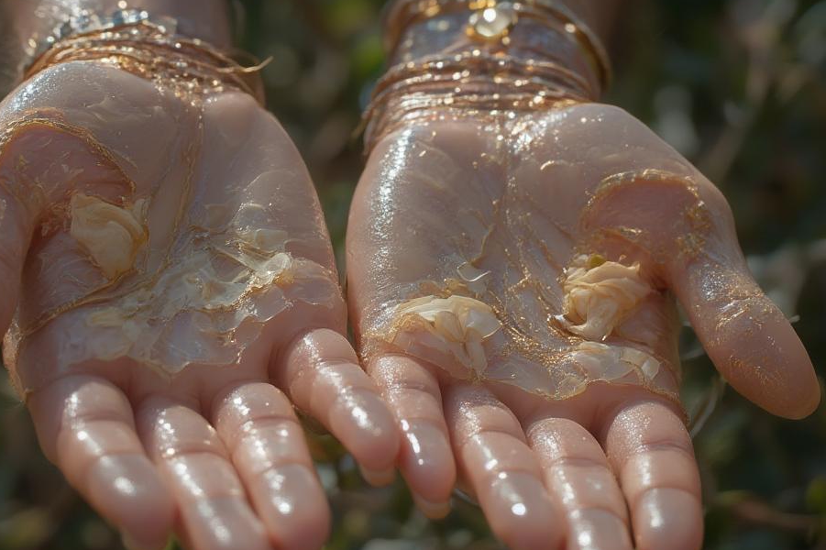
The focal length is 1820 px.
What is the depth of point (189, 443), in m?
0.440
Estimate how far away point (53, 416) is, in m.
0.442
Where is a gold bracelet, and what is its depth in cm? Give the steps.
Location: (153, 57)
Opposite edges: (48, 38), (258, 75)
Size in the image = sqrt((258 - 48)^2 + (75 - 38)^2) = 213 px
Actual size: about 6.3 cm
Depth = focal length * actual size / size in the image = 1820 * 6.3 / 213 = 53.8 cm
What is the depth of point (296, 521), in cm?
41.9
